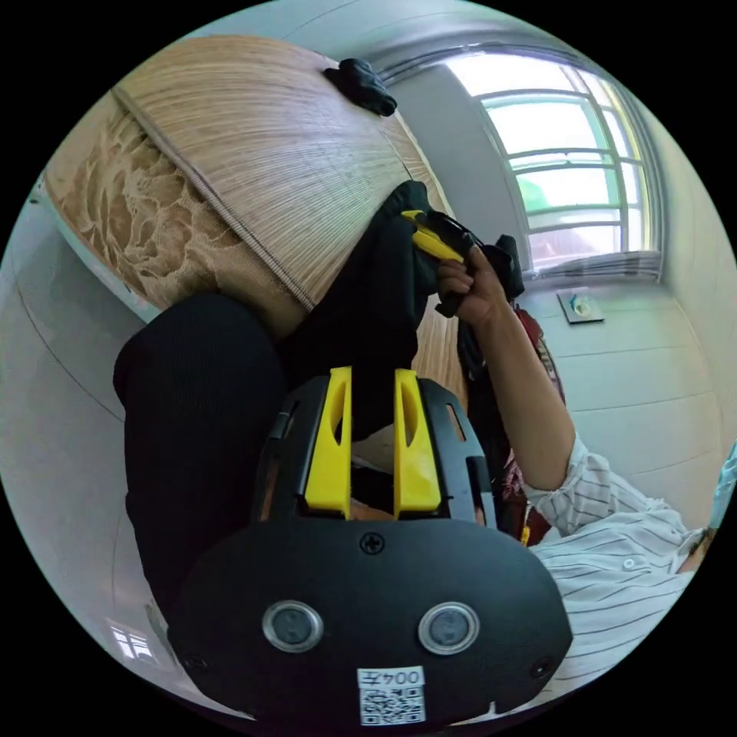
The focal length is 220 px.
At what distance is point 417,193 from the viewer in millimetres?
579

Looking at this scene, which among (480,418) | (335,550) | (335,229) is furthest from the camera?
(480,418)

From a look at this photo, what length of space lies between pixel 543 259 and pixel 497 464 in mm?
2844

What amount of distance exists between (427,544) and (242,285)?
0.270m

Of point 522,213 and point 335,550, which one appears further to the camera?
point 522,213

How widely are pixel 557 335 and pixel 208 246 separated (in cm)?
328.0

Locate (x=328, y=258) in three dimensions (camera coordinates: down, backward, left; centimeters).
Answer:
(-17.1, -28.4, 6.3)

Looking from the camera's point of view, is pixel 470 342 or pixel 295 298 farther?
pixel 470 342

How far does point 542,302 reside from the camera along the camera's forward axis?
2524 millimetres

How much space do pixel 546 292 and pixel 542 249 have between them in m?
0.795

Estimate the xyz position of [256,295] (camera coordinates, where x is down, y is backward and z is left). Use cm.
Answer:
(-9.2, -21.8, 13.3)

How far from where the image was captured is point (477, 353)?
100.1 cm

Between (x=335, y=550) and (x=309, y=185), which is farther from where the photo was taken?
(x=309, y=185)

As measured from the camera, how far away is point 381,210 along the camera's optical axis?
427 millimetres

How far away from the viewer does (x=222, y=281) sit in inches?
7.69

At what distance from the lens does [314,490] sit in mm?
64

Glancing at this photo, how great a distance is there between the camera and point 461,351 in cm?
89.8

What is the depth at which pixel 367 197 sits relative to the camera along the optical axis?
391 mm

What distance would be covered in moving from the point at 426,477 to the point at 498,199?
2989 mm

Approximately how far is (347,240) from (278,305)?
0.182 metres

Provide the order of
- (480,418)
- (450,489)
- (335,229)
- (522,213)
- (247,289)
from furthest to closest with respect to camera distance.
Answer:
1. (522,213)
2. (480,418)
3. (335,229)
4. (247,289)
5. (450,489)

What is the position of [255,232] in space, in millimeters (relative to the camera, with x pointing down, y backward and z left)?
(-161, -189, 131)

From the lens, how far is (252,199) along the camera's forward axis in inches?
7.12
